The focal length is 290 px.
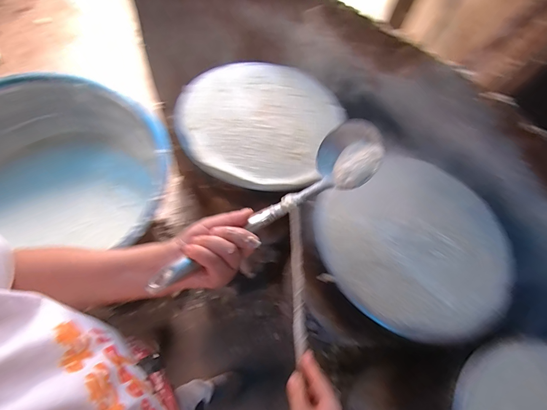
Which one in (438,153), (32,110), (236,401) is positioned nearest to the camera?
(438,153)

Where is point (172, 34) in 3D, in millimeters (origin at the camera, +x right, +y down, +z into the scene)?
(-307, -523, 896)

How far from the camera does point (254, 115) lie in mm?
663

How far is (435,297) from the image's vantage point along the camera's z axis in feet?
1.692

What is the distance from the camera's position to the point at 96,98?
2.624ft

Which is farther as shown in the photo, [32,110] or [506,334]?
[32,110]

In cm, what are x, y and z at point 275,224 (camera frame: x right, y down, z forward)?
(0.7, 5.7, 83.8)

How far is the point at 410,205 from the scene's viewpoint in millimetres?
583

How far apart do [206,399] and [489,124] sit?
119.2cm

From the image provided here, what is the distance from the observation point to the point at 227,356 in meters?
1.263

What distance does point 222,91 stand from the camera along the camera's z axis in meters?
0.682

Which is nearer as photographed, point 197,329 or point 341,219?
point 341,219

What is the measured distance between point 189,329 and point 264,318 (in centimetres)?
33.5

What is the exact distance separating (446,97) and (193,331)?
1.258 metres

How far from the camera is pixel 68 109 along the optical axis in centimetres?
83.1

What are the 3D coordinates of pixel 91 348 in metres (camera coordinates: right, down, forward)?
(-0.172, 0.136, 0.276)

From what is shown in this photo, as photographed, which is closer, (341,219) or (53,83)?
(341,219)

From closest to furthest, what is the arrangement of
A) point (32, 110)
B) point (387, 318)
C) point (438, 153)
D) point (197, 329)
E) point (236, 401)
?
point (387, 318)
point (438, 153)
point (32, 110)
point (236, 401)
point (197, 329)

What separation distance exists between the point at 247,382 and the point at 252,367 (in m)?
0.057

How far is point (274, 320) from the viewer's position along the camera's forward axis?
1.303 metres

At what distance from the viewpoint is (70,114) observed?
2.761ft

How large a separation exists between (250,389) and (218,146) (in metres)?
1.045

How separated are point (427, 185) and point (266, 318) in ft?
3.149
